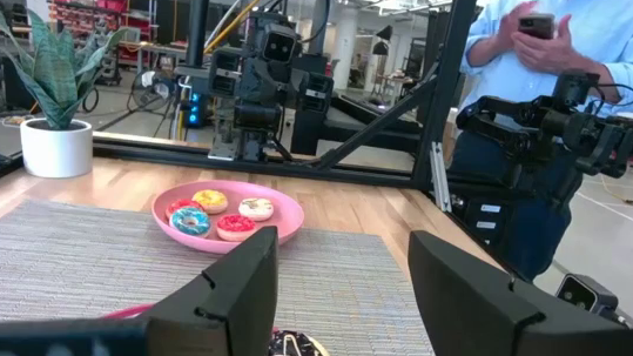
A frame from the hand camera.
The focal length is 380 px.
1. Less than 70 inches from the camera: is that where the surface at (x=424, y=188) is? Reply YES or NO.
YES
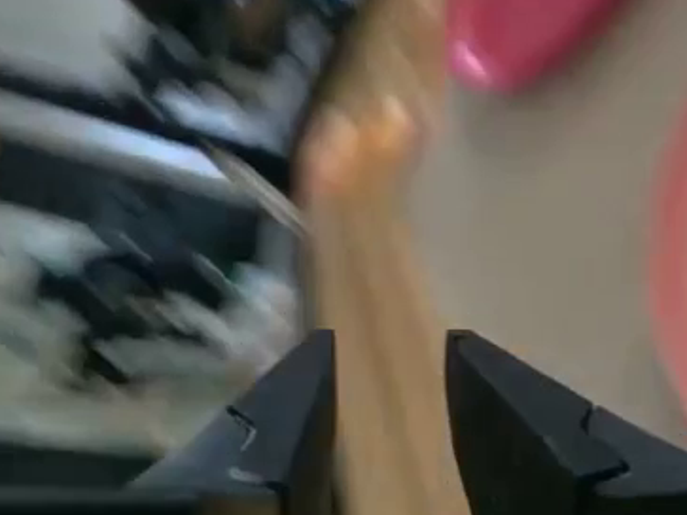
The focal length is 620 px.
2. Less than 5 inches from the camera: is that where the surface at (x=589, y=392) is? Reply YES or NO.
NO
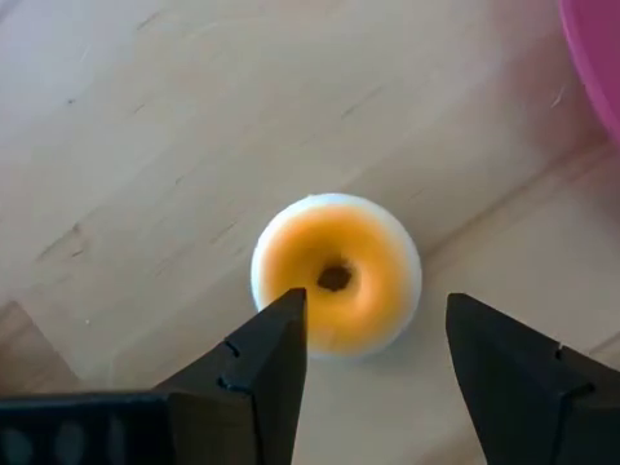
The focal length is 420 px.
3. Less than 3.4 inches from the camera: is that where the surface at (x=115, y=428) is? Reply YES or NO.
YES
